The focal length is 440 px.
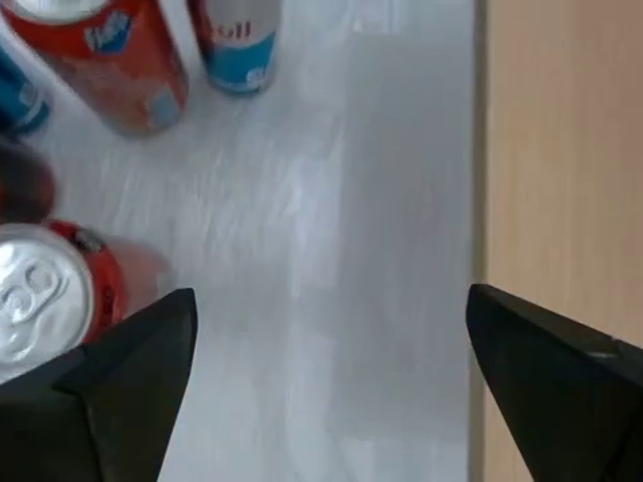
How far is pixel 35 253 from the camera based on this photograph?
15.5 centimetres

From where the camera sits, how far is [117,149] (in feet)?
0.929

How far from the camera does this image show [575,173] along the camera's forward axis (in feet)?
0.517

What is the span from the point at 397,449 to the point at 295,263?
5.43 inches

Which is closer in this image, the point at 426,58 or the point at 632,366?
the point at 632,366

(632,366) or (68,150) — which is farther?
(68,150)

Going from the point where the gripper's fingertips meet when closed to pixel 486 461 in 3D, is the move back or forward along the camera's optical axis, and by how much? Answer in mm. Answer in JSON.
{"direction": "forward", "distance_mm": 37}

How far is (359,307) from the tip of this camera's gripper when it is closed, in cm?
18.7

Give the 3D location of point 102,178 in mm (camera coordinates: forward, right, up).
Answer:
(280, -146, 42)

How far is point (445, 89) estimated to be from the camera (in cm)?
31.7

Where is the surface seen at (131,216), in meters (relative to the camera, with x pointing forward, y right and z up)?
(0.280, -0.126, 0.016)

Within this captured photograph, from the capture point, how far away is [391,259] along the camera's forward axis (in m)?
0.299

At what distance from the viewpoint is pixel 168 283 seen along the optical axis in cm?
27.9

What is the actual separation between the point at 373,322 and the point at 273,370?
0.238 feet

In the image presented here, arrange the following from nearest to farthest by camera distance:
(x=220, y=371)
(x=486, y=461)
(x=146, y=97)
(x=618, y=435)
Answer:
(x=618, y=435) < (x=486, y=461) < (x=146, y=97) < (x=220, y=371)

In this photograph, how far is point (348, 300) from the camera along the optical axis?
293mm

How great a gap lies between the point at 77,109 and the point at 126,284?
0.169m

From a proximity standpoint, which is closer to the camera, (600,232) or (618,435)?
(618,435)

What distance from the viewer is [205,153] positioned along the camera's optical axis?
0.290 meters

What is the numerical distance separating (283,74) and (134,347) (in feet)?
0.880

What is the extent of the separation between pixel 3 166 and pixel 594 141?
0.882ft

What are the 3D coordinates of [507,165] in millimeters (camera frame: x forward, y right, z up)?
(155, 64, 26)

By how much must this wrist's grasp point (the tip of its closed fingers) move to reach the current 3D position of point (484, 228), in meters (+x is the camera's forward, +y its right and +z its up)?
(0.045, 0.053, 0.022)

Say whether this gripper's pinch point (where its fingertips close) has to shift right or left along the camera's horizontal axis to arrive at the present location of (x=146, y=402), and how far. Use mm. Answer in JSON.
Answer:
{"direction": "left", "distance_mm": 33}

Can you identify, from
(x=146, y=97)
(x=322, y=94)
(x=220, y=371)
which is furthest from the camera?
(x=322, y=94)

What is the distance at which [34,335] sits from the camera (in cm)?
15.1

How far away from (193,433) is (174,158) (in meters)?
0.180
